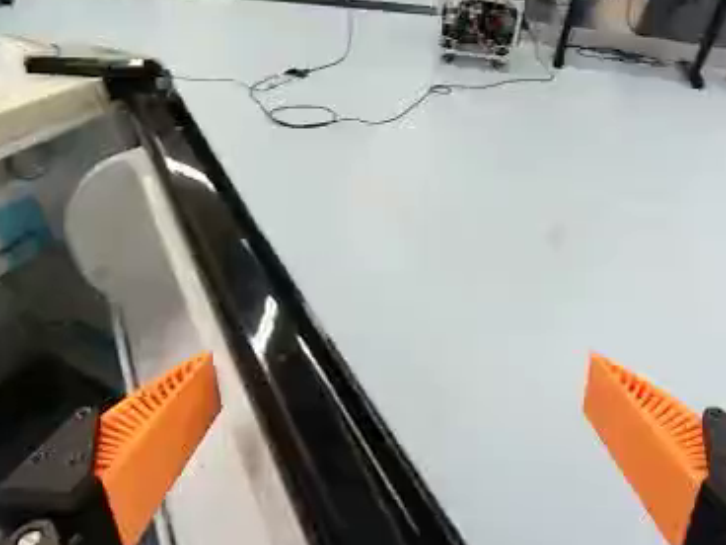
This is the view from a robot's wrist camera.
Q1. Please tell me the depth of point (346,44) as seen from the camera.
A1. 10.8 ft

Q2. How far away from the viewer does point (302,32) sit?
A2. 11.3 ft

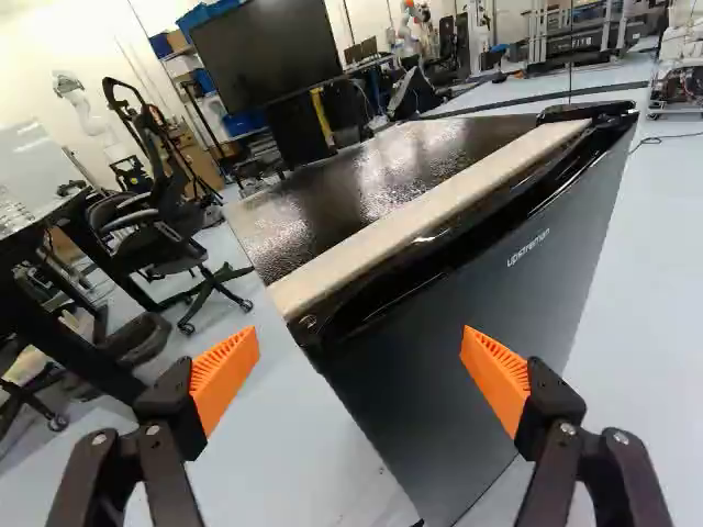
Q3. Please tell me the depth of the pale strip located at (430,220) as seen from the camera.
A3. 0.8 ft

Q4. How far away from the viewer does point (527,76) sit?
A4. 16.2 ft

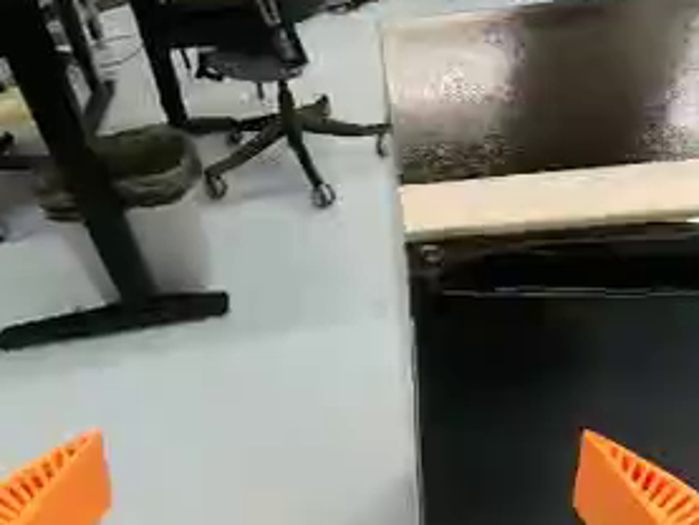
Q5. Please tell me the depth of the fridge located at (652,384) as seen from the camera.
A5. 1.2 ft

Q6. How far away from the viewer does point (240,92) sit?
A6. 8.6 ft

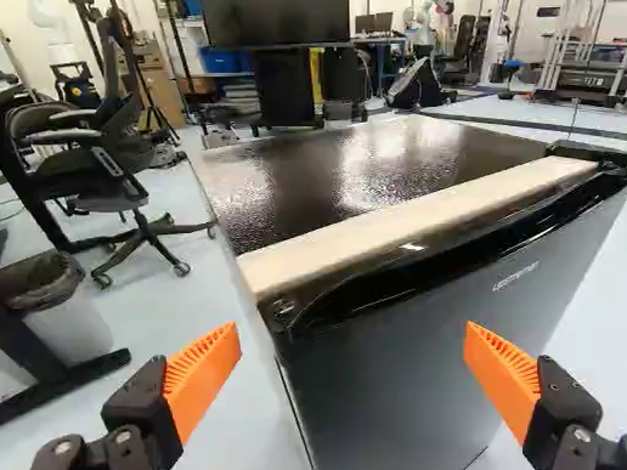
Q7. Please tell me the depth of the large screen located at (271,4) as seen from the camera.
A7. 10.1 ft

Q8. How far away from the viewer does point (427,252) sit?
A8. 0.7 ft

